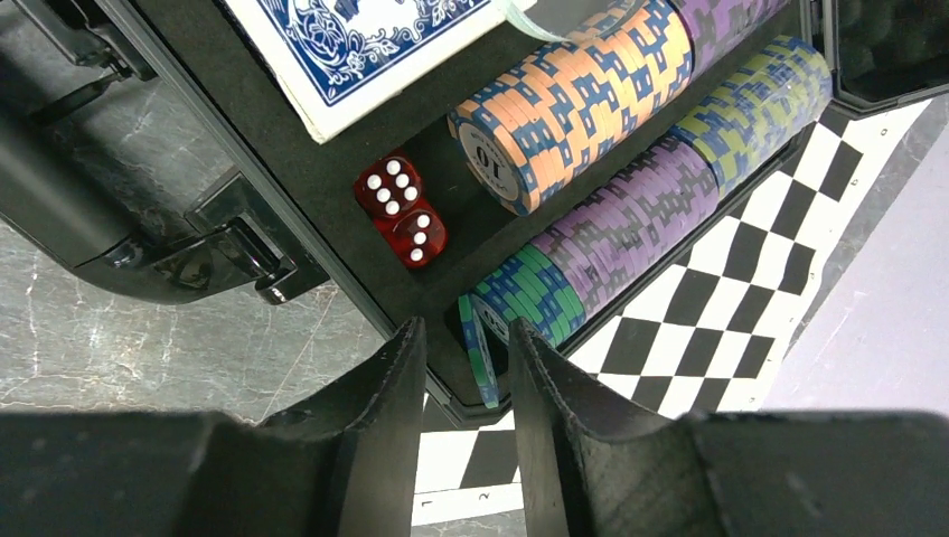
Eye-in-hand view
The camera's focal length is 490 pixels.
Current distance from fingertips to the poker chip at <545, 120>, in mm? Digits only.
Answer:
64
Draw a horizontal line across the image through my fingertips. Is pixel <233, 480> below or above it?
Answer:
below
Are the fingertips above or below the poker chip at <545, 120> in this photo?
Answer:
below
